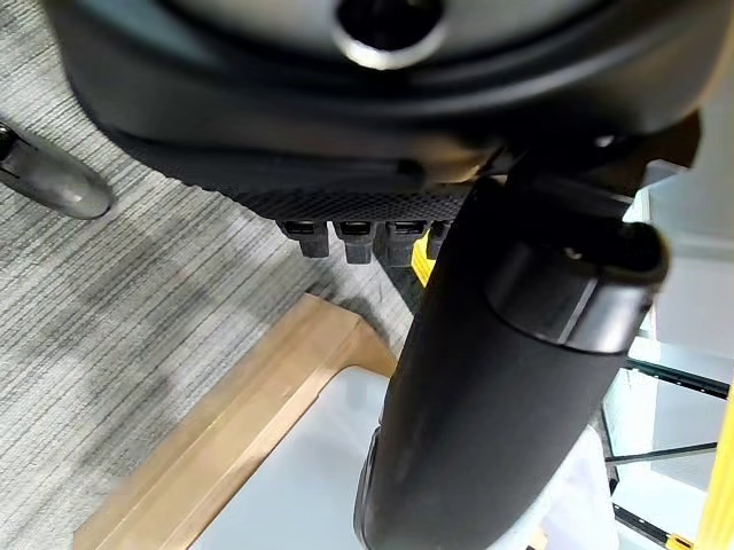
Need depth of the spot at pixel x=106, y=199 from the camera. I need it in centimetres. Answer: 44.0 centimeters
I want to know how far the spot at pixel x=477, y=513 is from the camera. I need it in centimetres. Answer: 8.3 centimeters
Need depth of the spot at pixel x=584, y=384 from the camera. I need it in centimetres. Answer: 6.2 centimeters
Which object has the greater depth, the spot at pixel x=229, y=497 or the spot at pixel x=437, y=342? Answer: the spot at pixel x=229, y=497
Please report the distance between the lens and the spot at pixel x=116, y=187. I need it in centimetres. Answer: 44.5 centimeters
